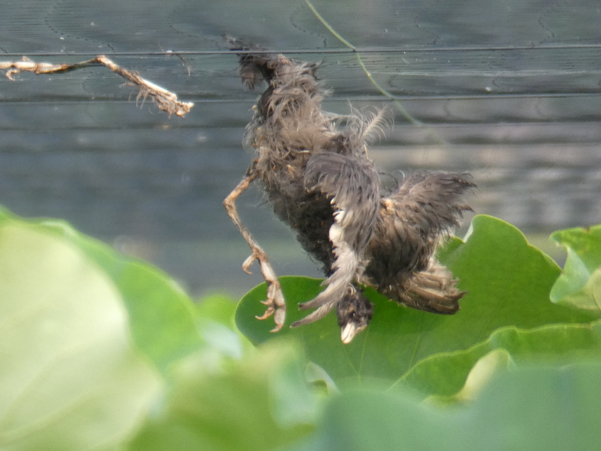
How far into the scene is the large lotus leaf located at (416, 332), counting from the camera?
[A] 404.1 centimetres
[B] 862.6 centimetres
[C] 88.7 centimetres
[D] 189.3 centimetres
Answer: C
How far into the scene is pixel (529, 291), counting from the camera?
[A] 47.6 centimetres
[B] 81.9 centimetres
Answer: B
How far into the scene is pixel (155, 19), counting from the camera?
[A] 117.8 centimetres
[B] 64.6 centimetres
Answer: A
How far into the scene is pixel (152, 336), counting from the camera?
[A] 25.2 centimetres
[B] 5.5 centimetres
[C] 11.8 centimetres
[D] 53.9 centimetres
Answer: D
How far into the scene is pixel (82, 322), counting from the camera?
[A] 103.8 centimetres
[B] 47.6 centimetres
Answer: B
